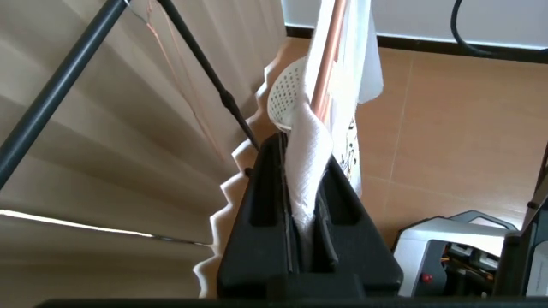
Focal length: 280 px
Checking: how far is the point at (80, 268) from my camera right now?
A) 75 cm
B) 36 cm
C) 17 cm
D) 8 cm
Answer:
A
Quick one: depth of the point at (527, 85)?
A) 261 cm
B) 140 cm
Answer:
B
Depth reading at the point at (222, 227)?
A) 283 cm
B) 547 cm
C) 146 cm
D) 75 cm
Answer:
C
